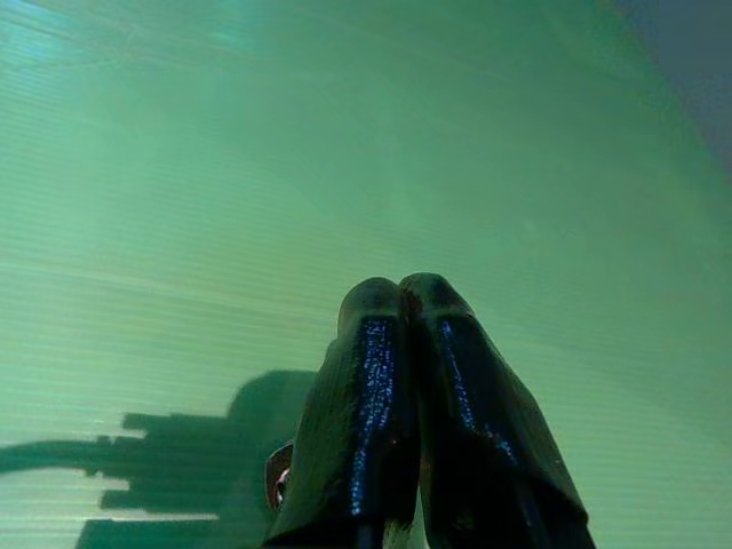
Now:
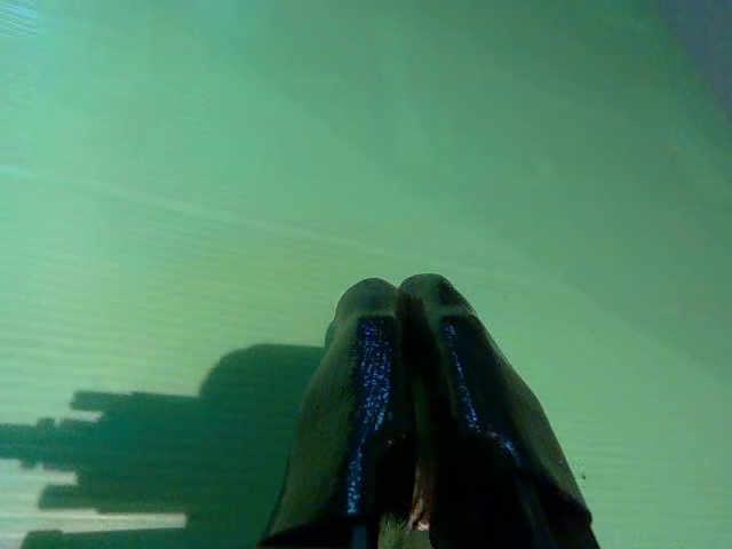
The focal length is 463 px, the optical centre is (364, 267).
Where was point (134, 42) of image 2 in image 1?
[136, 148]
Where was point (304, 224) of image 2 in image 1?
[295, 321]
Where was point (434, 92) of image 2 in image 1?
[419, 167]
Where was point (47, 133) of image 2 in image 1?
[57, 250]
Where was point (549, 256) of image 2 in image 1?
[531, 331]
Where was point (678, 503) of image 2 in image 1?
out of view
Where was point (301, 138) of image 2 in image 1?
[292, 231]
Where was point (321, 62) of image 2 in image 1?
[312, 148]
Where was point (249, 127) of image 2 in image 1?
[243, 224]
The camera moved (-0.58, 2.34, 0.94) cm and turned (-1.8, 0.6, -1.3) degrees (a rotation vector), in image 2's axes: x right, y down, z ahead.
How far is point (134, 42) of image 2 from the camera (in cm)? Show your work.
Same point in image 1: (136, 148)
Lens distortion: small
Without the rotation = (136, 148) rotated by (1.8, -0.6, 1.3) degrees = (131, 126)
Shift in y = 126 - 42 = 84 px
Pixels from centre = 126 - 267 = -141 px
Depth = (focal length · move down - pixels from centre · move ahead) / shift = (463 · 2.34 - (-141) · 0.94) / 84 = (1083.42 - (-132.54)) / 84 = 1215.96 / 84 = 14.5 cm
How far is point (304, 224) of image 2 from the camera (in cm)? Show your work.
Same point in image 1: (295, 321)
Lens distortion: small
Without the rotation = (295, 321) rotated by (1.8, -0.6, 1.3) degrees = (289, 305)
Shift in y = 305 - 224 = 81 px
Pixels from centre = 305 - 267 = 38 px
Depth = (focal length · move down - pixels from centre · move ahead) / shift = (463 · 2.34 - 38 · 0.94) / 81 = (1083.42 - 35.72) / 81 = 1047.7 / 81 = 12.9 cm
